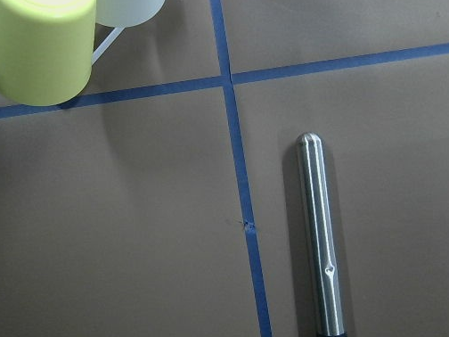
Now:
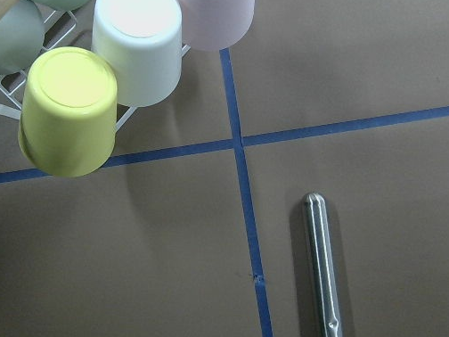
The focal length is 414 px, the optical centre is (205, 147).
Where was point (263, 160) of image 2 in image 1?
[254, 99]
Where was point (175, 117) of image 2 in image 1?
[158, 51]
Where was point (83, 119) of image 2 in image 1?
[56, 24]
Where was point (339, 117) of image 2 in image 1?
[336, 53]
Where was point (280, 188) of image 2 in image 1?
[272, 129]
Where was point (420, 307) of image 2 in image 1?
[416, 252]
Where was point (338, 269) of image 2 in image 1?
[333, 215]
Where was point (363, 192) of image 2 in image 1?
[359, 133]
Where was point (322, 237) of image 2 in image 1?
[318, 180]
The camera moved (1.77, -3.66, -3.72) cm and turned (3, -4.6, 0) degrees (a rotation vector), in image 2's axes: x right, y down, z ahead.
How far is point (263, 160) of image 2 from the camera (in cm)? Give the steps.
Same point in image 1: (254, 99)
Lens distortion: small
With the camera's turn undone = (254, 99) rotated by (-3, 4.6, 0) degrees = (288, 120)
Shift in y = 120 − 160 = -40 px
Pixels from centre = 120 − 147 = -27 px
Depth = (focal length × move down − pixels from centre × move ahead) ÷ shift = (414 × (-3.66) − (-27) × (-3.72)) ÷ (-40) = (-1515.24 − 100.44) ÷ (-40) = -1615.68 ÷ (-40) = 40.4 cm
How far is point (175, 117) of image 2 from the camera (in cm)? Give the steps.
Same point in image 1: (158, 51)
Lens distortion: small
With the camera's turn undone = (158, 51) rotated by (-3, 4.6, 0) degrees = (192, 74)
Shift in y = 74 − 117 = -43 px
Pixels from centre = 74 − 147 = -73 px
Depth = (focal length × move down − pixels from centre × move ahead) ÷ shift = (414 × (-3.66) − (-73) × (-3.72)) ÷ (-43) = (-1515.24 − 271.56) ÷ (-43) = -1786.8 ÷ (-43) = 41.6 cm
